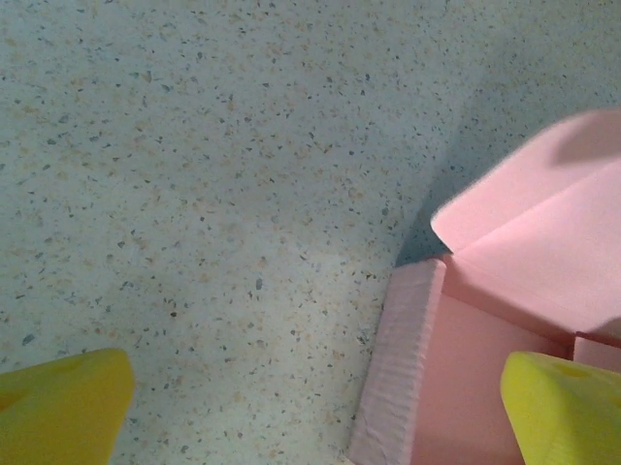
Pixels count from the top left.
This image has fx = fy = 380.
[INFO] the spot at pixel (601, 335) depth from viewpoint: 22.8 centimeters
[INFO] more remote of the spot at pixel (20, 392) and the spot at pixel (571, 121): The spot at pixel (571, 121)
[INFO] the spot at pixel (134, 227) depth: 16.8 centimeters
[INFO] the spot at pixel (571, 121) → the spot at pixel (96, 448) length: 14.7 centimeters
